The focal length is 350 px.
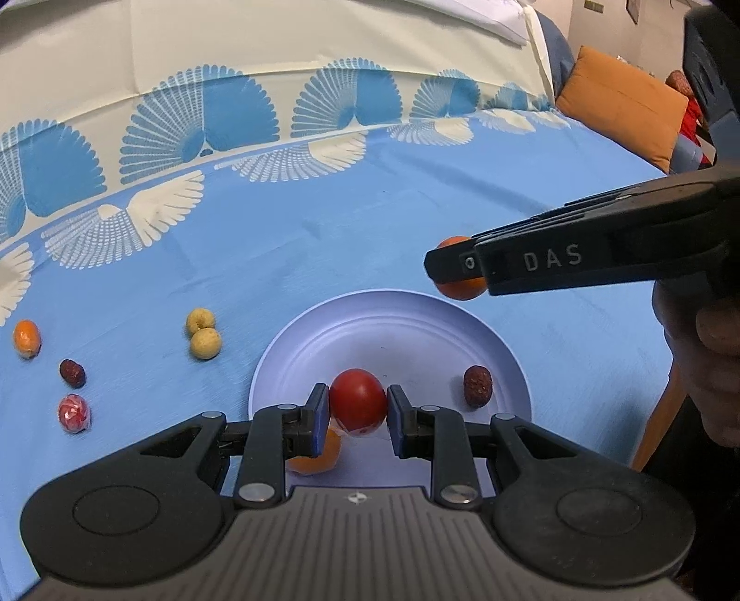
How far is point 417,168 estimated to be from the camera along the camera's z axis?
1.715ft

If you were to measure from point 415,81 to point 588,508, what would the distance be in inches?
32.77

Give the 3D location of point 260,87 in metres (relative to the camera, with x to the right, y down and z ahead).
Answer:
(-0.168, -0.373, 0.476)

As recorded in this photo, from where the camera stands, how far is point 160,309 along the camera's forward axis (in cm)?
30.6

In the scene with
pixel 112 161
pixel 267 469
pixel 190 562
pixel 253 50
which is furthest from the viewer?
pixel 253 50

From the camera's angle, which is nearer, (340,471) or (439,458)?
(439,458)

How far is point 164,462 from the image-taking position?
6.4 centimetres

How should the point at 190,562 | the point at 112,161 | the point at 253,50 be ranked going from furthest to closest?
the point at 253,50
the point at 112,161
the point at 190,562

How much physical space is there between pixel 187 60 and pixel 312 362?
492 millimetres

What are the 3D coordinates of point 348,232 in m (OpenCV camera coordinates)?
(-0.013, -0.090, 0.399)

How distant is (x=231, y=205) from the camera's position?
428mm

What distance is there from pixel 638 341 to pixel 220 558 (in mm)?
421

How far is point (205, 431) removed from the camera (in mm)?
84

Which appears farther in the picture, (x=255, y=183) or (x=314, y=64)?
(x=314, y=64)

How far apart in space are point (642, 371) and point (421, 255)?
11.10 inches

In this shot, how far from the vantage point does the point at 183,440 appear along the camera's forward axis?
3.22 inches

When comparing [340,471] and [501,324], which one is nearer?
[340,471]

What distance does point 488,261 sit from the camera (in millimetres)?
122

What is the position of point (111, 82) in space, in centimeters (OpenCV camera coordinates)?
(-35.9, -32.8, 31.5)

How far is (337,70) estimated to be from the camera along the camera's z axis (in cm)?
54.0

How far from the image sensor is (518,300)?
0.330m

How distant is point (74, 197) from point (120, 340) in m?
0.289

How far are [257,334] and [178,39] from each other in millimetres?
472
